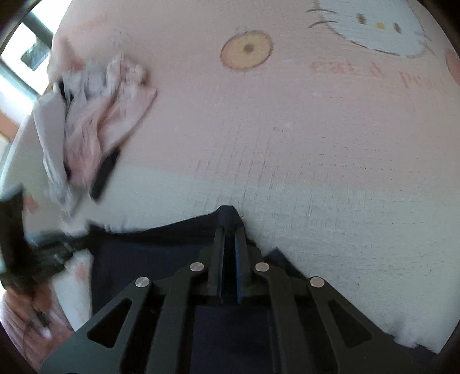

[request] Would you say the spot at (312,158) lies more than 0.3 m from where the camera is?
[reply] No.
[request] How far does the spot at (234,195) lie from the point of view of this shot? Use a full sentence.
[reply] Relative to the camera, the spot at (234,195) sits at a depth of 0.160 m.
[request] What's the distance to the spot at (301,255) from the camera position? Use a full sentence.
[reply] Measured from the camera, the spot at (301,255) is 0.117 m away.
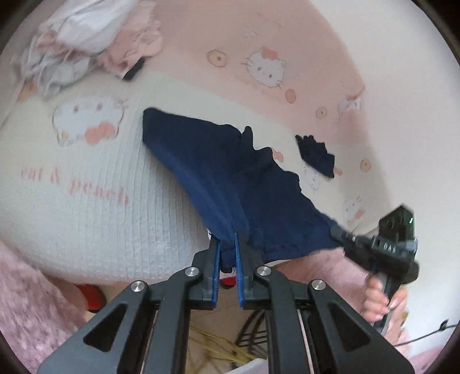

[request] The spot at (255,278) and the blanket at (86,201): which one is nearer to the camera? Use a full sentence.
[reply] In the depth comparison of the spot at (255,278) and the blanket at (86,201), the closer one is the spot at (255,278).
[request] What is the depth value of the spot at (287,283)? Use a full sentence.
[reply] The distance from the camera to the spot at (287,283) is 0.067 m.
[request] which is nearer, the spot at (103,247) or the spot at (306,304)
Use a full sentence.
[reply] Of the spot at (103,247) and the spot at (306,304), the one in front from the camera's view is the spot at (306,304).
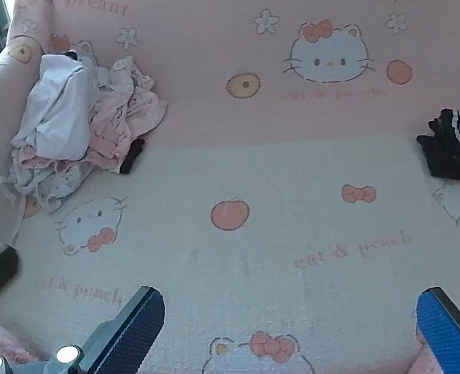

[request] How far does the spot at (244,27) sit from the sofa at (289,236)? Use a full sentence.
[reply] Taking depth into account, the sofa at (289,236) and the spot at (244,27) are 0.459 m apart.
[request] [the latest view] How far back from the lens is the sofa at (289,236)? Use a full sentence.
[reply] Measured from the camera, the sofa at (289,236) is 0.446 m away.
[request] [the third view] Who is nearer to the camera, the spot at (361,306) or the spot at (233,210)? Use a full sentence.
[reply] When the spot at (361,306) and the spot at (233,210) are compared by distance to the camera, the closer is the spot at (361,306).
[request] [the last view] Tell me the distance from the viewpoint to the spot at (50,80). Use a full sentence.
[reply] The z-distance from the camera to the spot at (50,80) is 0.524 m.
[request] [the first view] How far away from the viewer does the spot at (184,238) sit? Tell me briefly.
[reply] The spot at (184,238) is at a depth of 0.152 m.
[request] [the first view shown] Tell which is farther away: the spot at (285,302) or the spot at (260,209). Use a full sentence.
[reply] Of the spot at (285,302) and the spot at (260,209), the more remote from the camera is the spot at (260,209).
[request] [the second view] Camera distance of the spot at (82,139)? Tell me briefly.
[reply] The depth at the spot at (82,139) is 0.128 m.
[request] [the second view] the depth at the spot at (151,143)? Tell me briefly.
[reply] The depth of the spot at (151,143) is 0.149 m.
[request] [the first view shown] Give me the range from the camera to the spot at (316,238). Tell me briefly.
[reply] The spot at (316,238) sits 0.117 m from the camera.
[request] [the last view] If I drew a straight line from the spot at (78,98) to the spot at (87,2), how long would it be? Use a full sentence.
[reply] The distance of the spot at (78,98) from the spot at (87,2) is about 0.283 m.
